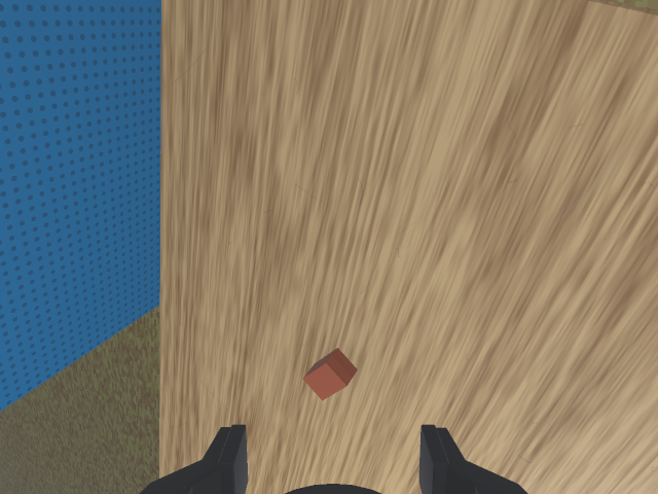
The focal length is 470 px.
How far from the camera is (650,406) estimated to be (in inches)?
10.59

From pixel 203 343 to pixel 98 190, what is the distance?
1.437ft

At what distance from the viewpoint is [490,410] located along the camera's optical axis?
1.050 feet

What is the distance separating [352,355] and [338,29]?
0.744ft

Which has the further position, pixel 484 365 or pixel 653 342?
pixel 484 365

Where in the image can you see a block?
(330, 374)

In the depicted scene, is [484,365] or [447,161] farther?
[484,365]

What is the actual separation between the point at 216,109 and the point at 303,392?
0.785 ft

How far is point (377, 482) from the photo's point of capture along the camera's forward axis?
40.3 cm

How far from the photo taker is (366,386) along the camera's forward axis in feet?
1.19

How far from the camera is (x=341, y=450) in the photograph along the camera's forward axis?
408mm

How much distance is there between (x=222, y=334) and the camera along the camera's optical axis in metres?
0.42

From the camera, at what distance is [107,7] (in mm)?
638

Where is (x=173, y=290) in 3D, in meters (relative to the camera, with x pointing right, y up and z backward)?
(-0.142, -0.040, -0.425)

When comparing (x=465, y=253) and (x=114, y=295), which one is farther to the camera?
(x=114, y=295)

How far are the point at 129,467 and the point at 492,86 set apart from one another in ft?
8.04

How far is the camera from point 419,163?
273mm

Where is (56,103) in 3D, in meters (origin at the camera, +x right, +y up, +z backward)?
(-0.366, 0.192, -0.626)
